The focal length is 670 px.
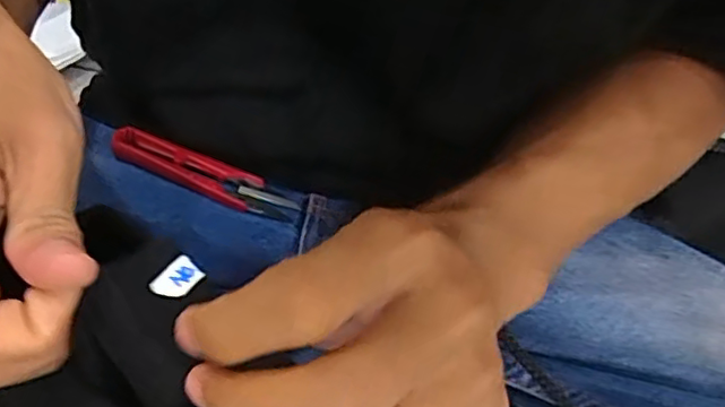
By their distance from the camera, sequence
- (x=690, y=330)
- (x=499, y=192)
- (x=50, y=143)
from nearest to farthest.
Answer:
(x=50, y=143)
(x=499, y=192)
(x=690, y=330)

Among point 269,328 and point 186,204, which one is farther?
point 186,204

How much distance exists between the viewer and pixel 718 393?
0.957 ft

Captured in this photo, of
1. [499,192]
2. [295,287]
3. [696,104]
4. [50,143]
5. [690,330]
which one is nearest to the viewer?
[295,287]

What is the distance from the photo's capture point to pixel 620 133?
32.6cm

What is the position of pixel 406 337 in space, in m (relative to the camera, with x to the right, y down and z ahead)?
(0.010, 0.034, 0.174)

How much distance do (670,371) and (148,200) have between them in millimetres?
236

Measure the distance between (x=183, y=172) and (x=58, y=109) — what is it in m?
0.128

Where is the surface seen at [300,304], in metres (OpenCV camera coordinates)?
(-0.016, 0.024, 0.160)

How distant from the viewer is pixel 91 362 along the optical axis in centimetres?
20.3

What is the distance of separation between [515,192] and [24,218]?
0.187m

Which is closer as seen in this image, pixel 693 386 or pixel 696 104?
pixel 693 386

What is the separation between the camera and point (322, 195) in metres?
0.352

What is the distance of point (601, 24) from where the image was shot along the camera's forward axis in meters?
0.307

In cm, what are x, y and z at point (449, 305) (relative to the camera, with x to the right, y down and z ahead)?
(2.1, 2.7, 18.5)

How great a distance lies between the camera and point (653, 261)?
0.350 metres

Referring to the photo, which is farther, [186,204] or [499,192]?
[186,204]

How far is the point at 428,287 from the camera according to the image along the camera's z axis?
18.4 cm

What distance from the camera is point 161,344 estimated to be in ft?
0.620

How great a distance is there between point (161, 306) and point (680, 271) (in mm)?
255

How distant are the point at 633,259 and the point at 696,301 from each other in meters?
0.031

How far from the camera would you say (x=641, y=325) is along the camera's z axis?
12.43 inches

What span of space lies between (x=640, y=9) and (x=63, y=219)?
240 millimetres
